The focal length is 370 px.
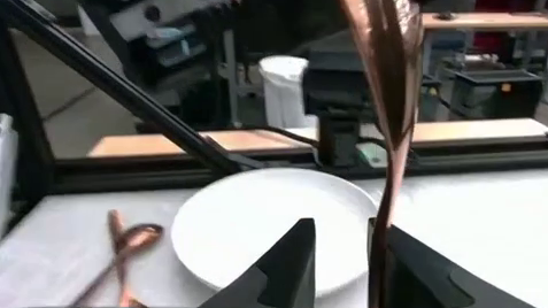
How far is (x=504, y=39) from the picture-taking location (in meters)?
3.276

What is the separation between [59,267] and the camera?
34.1 centimetres

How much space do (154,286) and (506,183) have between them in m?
0.413

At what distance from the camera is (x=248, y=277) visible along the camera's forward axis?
6.8cm

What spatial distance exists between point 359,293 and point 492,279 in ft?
0.384

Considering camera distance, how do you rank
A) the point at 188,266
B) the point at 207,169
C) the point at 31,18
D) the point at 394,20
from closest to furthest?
the point at 394,20
the point at 188,266
the point at 31,18
the point at 207,169

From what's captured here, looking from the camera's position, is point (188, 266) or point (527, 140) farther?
point (527, 140)

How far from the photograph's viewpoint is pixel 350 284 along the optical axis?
302 mm

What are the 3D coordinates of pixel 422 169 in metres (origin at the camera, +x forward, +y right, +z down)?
(0.460, 0.190, 0.020)

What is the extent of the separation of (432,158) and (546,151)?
164 millimetres

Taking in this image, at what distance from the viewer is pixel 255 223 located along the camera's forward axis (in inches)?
14.85

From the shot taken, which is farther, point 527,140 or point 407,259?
point 527,140

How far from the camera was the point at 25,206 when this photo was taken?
440mm

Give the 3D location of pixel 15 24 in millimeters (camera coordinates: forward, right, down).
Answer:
(375, -244, -122)

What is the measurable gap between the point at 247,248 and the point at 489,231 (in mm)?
243

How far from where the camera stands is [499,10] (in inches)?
138.57

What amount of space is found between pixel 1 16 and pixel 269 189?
11.99 inches

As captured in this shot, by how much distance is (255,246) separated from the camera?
347 millimetres

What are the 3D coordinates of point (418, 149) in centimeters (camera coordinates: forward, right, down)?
(49.8, 20.1, -0.6)

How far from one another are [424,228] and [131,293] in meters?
0.278

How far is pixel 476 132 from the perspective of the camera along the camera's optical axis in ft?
1.874

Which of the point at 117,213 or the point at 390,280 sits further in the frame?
the point at 117,213

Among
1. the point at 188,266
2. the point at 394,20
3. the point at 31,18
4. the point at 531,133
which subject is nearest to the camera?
the point at 394,20
